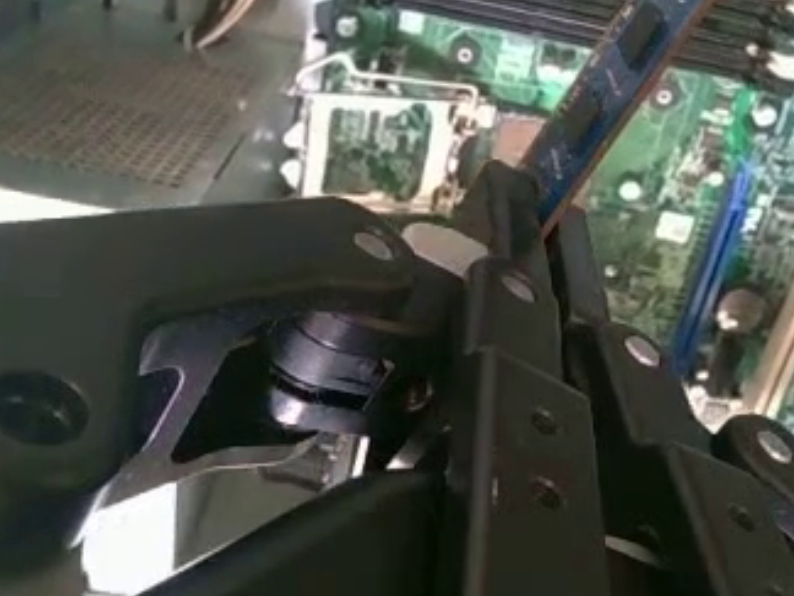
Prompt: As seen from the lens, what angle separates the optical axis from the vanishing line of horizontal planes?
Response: ~59 degrees

